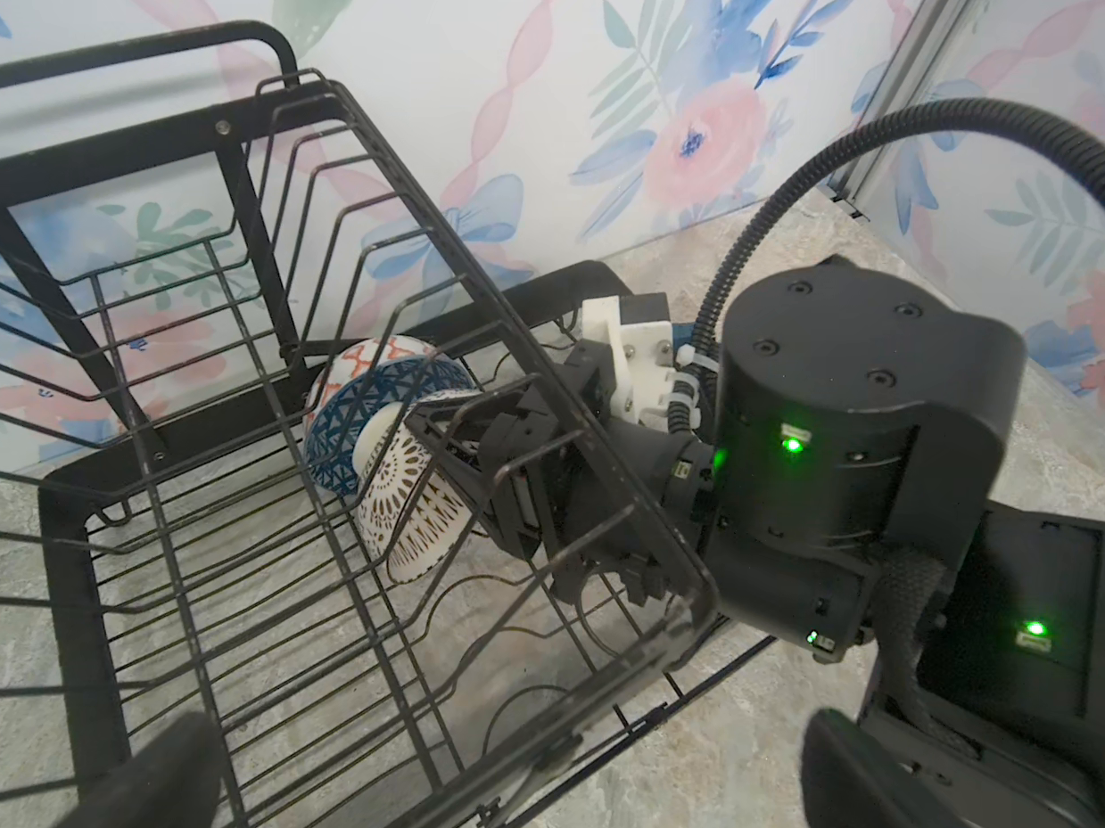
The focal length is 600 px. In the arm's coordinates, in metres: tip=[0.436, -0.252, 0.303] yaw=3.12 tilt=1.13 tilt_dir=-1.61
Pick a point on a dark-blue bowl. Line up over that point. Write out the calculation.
Dark-blue bowl: at (336, 423)
Spot straight below the gripper: (496, 787)
Offset right in the picture ≈ -0.090 m
Offset up in the picture ≈ 0.187 m
Picture right, in the arm's axes = (cos(yaw), sin(yaw)) = (cos(3.12), sin(3.12)) = (-1.000, 0.022)
Picture up, in the arm's axes = (-sin(yaw), cos(yaw)) = (-0.022, -1.000)
Move = offset right × picture right + offset up × picture up = -0.090 × (-1.000, 0.022) + 0.187 × (-0.022, -1.000) = (0.086, -0.189) m
Goal = tip + move = (0.436, -0.252) + (0.086, -0.189) = (0.522, -0.441) m
Distance to move = √(0.086² + (-0.189)²) = 0.208 m
Already lined up (within 0.02 m)? 0.208 ≥ 0.02, so no
